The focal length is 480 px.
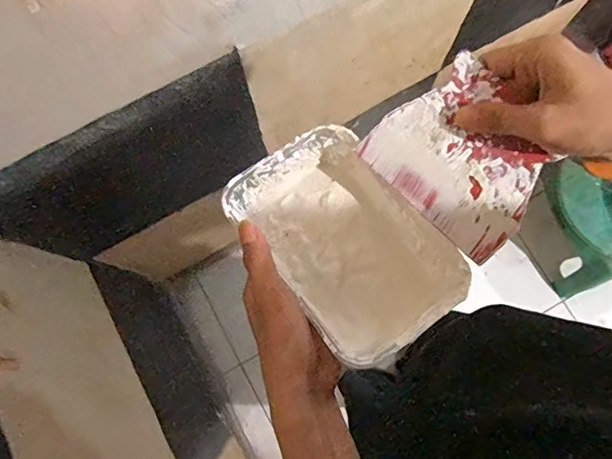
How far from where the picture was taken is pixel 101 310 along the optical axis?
84.9cm

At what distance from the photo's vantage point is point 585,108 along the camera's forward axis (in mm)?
304

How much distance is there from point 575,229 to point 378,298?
1.005 meters

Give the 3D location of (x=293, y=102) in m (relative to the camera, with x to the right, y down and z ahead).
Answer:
(-0.019, -0.198, 0.752)

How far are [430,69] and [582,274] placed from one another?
0.719 meters

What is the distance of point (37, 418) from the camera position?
0.548 m

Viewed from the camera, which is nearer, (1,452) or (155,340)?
(1,452)

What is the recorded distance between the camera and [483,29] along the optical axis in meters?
1.048

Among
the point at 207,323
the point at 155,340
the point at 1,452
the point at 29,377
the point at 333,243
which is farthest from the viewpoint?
the point at 207,323

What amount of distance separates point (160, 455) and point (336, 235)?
1.952 feet

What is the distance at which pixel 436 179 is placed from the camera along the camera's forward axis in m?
0.358

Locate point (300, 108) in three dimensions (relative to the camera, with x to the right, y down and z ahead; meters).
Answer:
(-0.009, -0.194, 0.771)

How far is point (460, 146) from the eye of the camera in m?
0.353

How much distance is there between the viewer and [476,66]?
13.68 inches

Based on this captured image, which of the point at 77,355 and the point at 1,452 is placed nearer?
the point at 1,452

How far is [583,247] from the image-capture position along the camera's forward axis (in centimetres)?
118.1

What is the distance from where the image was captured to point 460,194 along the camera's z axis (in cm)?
35.3

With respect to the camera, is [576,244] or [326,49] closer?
[326,49]

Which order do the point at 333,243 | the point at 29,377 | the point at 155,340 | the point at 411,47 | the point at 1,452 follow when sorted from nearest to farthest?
the point at 333,243
the point at 1,452
the point at 29,377
the point at 411,47
the point at 155,340

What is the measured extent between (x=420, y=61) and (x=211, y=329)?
68.2cm

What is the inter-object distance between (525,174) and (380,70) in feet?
1.656

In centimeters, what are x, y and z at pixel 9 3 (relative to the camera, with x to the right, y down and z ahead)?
(-22.0, -16.7, 35.7)

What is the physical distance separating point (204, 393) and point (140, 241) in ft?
1.106
